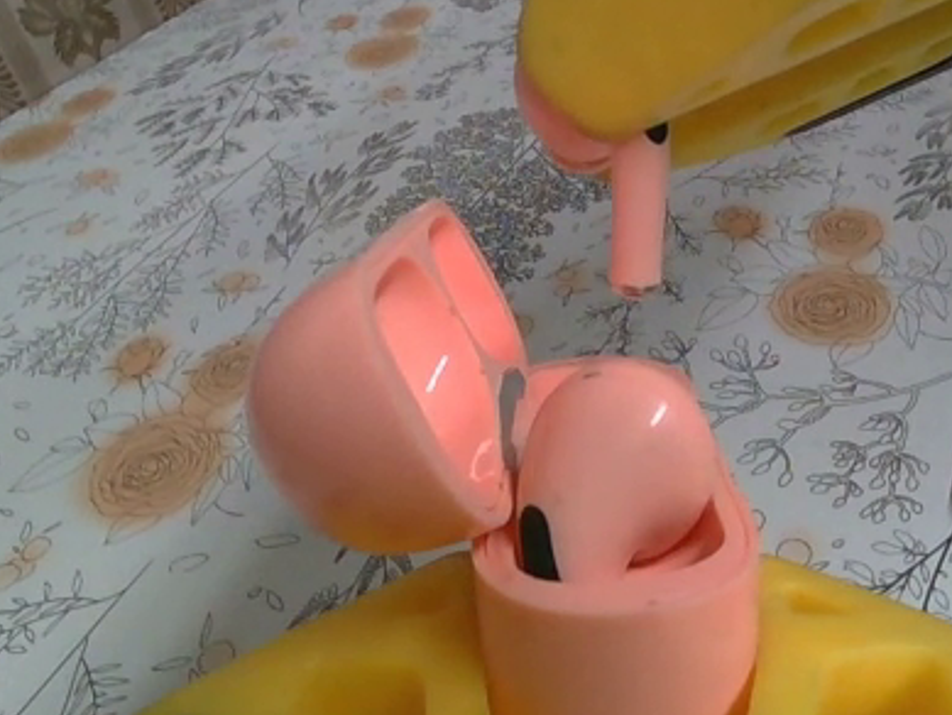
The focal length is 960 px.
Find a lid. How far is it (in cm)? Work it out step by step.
Pixel: (387, 380)
Opposite edges: (318, 285), (499, 525)
Apparent size = √((499 − 318)² + (525 − 285)²) = 301 px
Physical size ≈ 2.0 cm
Distance from the camera = focal length × physical size ÷ apparent size = 960 × 2.0 ÷ 301 = 6.4 cm
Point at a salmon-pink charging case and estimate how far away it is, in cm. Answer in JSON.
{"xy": [617, 674], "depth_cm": 6.1}
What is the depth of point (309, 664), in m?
0.070
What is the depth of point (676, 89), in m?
0.092
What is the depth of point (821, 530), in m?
0.248
